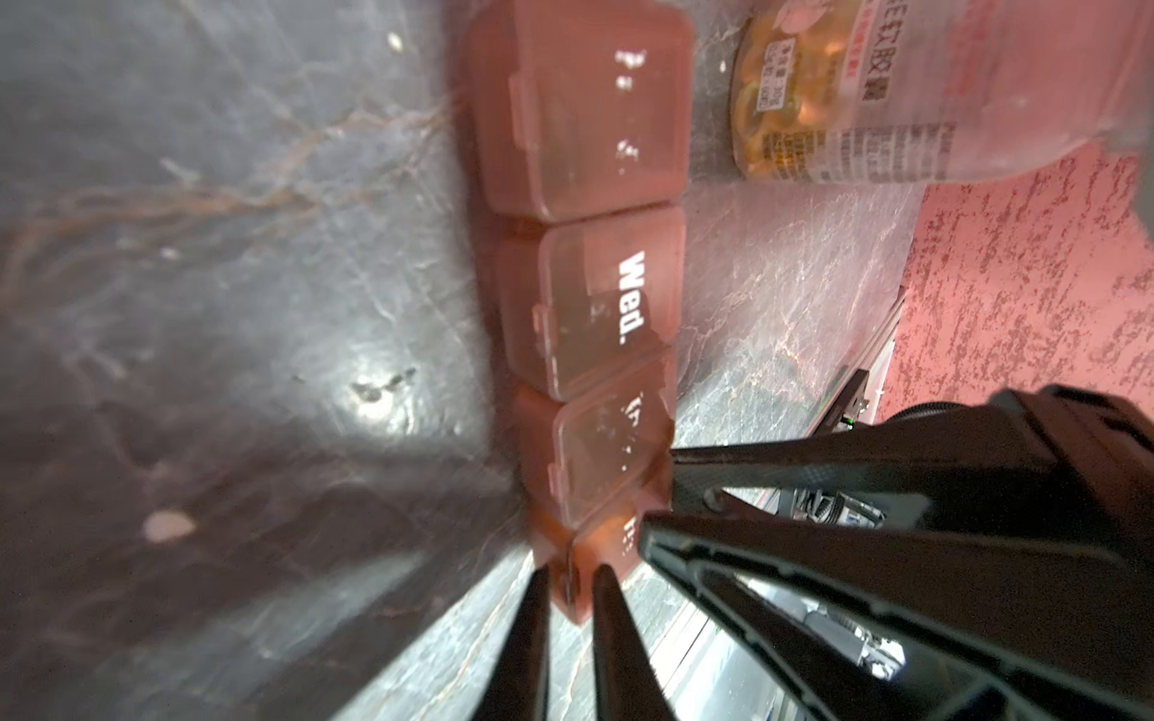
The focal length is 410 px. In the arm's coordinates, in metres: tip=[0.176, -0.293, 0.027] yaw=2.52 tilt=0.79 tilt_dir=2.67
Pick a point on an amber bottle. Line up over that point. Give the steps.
Amber bottle: at (875, 106)
Spot straight below the gripper: (569, 593)
Error right in the image ≈ 0.087 m
Error up in the image ≈ 0.100 m
Image right, in the arm's axes = (cos(yaw), sin(yaw)) = (cos(2.52), sin(2.52)) = (-0.813, 0.582)
Image up, in the arm's axes = (-sin(yaw), cos(yaw)) = (-0.582, -0.813)
Move = error right × image right + error up × image up = 0.087 × (-0.813, 0.582) + 0.100 × (-0.582, -0.813) = (-0.129, -0.031) m
Target = tip + move = (0.176, -0.293) + (-0.129, -0.031) = (0.047, -0.324) m
Distance to move = √((-0.129)² + (-0.031)²) = 0.133 m
Lined up to begin with (within 0.02 m)? 0.133 ≥ 0.02, so no
